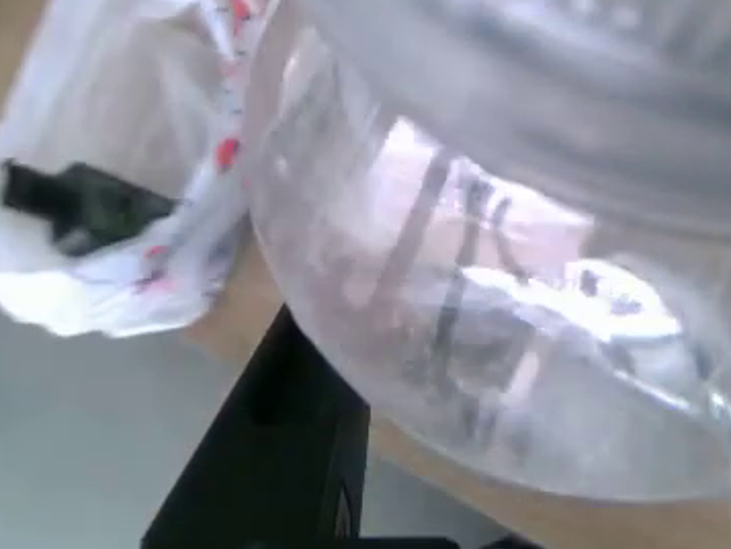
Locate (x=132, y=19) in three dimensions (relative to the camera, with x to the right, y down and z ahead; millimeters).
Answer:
(-203, -227, 622)

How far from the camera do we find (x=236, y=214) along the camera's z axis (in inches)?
19.64

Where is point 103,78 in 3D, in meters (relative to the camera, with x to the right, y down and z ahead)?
(-0.225, -0.172, 0.621)

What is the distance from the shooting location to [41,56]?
61.3 cm

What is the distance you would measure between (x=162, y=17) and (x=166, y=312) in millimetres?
282

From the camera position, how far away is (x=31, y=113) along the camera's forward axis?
2.021ft

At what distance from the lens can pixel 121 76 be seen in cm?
62.9

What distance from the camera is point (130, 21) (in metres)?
0.621

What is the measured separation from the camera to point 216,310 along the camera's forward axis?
536 mm

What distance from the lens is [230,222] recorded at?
49.9 centimetres

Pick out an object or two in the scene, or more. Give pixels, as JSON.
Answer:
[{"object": "bottle", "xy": [646, 193]}]

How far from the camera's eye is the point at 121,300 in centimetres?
52.4
